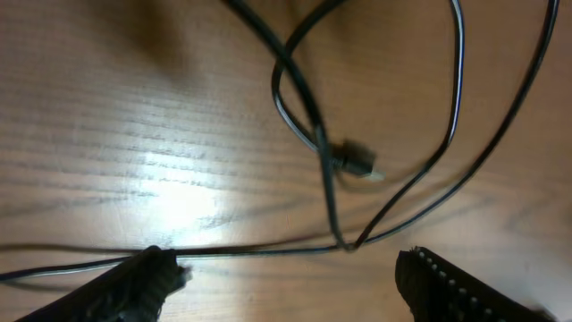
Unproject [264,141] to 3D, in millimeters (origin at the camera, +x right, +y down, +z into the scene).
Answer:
(-14, -11, 171)

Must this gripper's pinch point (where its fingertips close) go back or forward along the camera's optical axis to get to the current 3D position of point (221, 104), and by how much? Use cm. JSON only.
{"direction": "forward", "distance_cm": 5.8}

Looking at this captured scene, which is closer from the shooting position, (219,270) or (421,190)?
(219,270)

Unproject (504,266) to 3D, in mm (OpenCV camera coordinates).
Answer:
(257, 124, 341)

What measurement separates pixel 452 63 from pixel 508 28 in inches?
1.71

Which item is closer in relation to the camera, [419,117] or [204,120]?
[204,120]

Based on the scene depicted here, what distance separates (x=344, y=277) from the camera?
25.5cm

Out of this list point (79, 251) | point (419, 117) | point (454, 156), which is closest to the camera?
point (79, 251)

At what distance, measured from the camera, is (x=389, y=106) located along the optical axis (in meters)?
0.19

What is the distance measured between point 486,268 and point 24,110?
1.394 feet

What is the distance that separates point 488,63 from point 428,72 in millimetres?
49

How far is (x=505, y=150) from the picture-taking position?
0.24 m

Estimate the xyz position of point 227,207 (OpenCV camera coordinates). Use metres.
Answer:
(-0.038, 0.029, 0.184)

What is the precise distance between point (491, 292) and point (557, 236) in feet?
1.31

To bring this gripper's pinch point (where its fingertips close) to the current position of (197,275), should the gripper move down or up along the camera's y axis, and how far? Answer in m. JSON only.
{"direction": "down", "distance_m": 0.046}

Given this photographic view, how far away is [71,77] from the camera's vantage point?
0.418ft

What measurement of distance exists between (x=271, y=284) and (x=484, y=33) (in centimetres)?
23.2

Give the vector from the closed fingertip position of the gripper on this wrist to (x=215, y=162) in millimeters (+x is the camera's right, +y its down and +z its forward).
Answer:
(-41, -33, 72)

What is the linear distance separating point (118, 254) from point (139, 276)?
114 mm

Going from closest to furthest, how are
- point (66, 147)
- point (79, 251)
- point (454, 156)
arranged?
1. point (66, 147)
2. point (79, 251)
3. point (454, 156)

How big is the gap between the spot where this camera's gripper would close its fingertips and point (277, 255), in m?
0.13

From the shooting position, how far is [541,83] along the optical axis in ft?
0.72

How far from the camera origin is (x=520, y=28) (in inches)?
7.46

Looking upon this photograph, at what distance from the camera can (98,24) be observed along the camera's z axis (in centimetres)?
12.2

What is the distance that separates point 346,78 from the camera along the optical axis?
0.17 meters

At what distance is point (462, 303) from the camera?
0.07m

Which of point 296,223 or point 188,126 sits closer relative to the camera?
point 188,126
